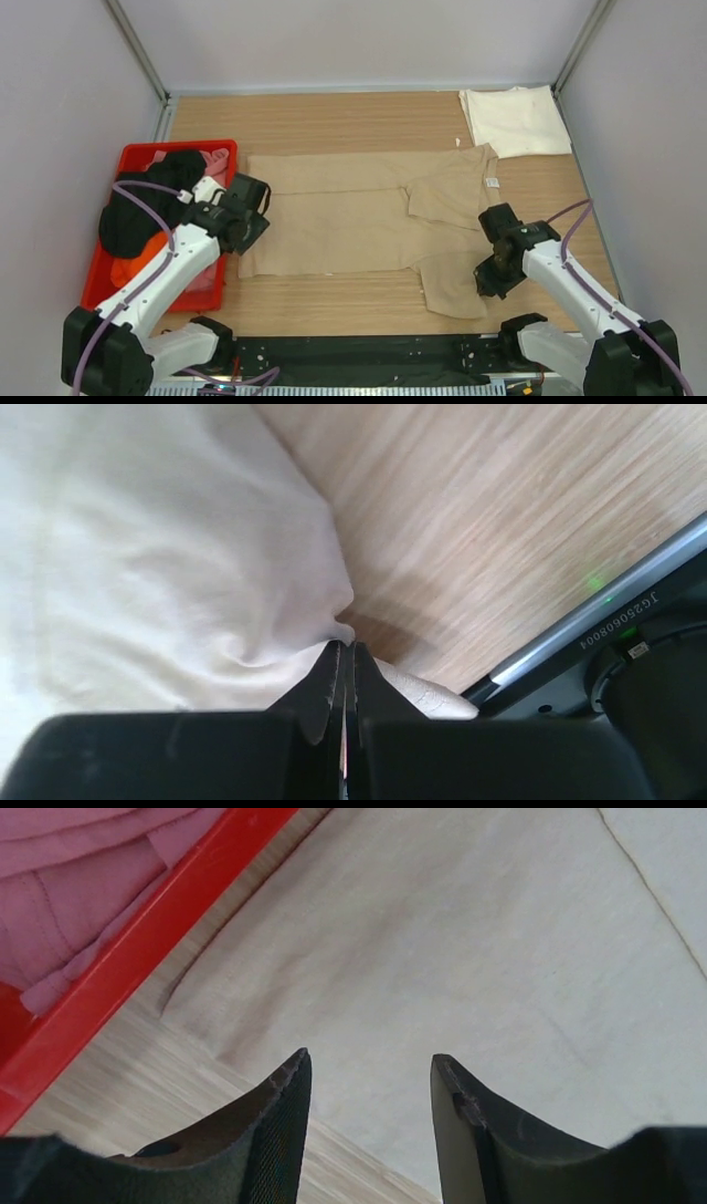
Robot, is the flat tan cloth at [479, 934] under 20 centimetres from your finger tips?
yep

